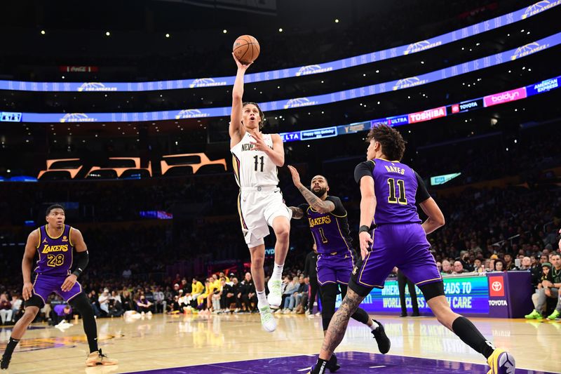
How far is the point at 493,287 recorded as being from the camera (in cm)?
1291

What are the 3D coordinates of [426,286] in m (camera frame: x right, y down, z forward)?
(1.30, 0.89, 4.85)

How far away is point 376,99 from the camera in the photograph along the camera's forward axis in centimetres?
3891

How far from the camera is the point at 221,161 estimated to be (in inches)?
1587

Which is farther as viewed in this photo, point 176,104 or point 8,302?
point 176,104

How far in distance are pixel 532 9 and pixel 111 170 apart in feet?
95.3

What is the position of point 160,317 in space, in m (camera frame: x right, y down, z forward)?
(-4.83, 5.27, 21.91)

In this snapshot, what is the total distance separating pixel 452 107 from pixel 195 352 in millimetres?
27922

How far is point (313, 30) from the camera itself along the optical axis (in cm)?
4297

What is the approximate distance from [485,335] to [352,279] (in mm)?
5170

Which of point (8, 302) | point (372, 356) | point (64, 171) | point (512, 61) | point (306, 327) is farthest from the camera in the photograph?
point (64, 171)

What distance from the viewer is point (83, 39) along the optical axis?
44.1 m

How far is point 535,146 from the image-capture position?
1131 inches

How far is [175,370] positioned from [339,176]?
3247 centimetres

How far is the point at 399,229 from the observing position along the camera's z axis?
489cm

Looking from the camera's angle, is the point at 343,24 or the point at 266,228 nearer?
the point at 266,228

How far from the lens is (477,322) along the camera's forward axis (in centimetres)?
1209

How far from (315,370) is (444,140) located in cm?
3404

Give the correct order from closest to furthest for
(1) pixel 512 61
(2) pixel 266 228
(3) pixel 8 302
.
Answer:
1. (2) pixel 266 228
2. (3) pixel 8 302
3. (1) pixel 512 61

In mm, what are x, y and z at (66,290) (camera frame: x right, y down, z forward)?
(-3062, 1474, 7754)

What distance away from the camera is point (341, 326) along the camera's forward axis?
5.09 m

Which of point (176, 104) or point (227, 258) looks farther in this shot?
point (176, 104)

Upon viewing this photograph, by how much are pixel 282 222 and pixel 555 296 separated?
849 centimetres
